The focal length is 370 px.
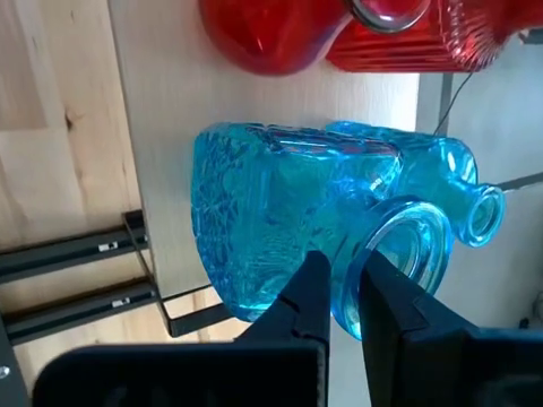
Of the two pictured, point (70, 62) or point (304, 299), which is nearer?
point (304, 299)

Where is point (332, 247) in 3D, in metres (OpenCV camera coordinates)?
(0.018, 0.013, 0.106)

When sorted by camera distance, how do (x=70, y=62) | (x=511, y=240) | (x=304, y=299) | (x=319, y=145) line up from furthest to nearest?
(x=511, y=240)
(x=70, y=62)
(x=319, y=145)
(x=304, y=299)

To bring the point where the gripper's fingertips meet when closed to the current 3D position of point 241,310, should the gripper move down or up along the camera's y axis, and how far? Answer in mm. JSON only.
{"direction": "down", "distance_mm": 20}

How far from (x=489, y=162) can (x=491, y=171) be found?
72mm

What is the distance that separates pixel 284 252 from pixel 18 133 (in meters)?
0.256

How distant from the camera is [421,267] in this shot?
0.374 feet

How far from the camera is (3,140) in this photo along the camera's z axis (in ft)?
0.925

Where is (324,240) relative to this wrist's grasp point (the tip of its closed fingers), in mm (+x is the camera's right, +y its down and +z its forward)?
(-5, -7, 4)

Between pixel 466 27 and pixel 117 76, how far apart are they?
0.853 feet

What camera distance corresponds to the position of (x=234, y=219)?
0.138m

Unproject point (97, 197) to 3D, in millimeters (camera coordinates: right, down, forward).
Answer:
(-145, -5, 322)

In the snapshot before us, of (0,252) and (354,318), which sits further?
(0,252)

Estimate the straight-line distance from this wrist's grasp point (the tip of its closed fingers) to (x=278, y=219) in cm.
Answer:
2.8

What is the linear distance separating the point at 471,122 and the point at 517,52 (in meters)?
0.483

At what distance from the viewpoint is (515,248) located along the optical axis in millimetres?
2503

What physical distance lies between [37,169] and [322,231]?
10.60 inches

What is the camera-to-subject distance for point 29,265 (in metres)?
0.299

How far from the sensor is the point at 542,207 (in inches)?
99.22

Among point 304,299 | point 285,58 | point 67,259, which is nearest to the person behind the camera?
point 304,299

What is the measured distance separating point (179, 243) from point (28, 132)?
0.554 ft

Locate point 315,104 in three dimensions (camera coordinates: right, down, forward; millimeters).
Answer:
(27, -60, 222)

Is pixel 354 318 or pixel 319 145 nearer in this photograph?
pixel 354 318

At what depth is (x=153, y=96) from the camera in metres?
0.181

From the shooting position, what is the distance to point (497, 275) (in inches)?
98.24

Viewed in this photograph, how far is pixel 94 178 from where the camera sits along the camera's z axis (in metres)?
0.316

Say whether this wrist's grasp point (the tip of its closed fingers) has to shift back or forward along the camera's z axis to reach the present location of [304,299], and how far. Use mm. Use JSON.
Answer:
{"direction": "back", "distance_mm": 35}
